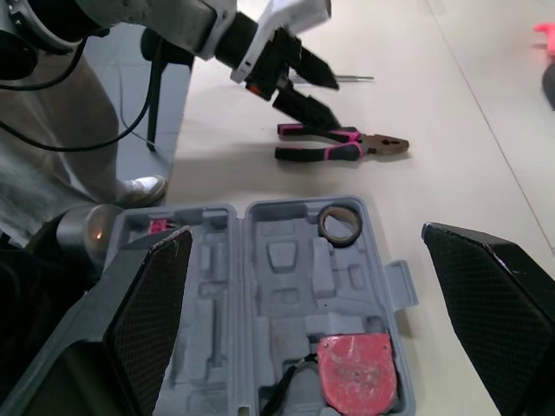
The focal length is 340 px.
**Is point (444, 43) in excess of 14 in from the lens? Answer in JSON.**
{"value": true}

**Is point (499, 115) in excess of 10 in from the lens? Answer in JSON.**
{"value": true}

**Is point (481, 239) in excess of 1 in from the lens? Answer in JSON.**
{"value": true}

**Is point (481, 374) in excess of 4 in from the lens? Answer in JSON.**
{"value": false}

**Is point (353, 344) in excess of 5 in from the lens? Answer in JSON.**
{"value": true}

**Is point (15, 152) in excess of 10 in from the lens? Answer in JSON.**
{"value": true}

